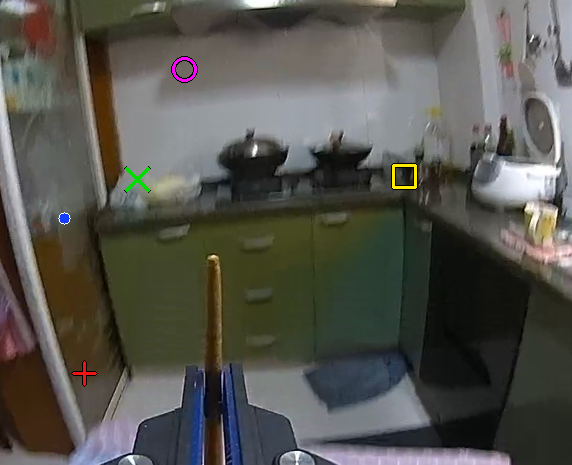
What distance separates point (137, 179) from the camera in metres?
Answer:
1.89
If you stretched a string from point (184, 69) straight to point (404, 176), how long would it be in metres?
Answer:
1.19
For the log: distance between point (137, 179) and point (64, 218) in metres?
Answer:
0.51
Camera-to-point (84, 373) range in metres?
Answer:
1.42
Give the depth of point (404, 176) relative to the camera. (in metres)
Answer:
2.00
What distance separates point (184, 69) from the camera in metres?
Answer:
2.06
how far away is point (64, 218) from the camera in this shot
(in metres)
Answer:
1.43
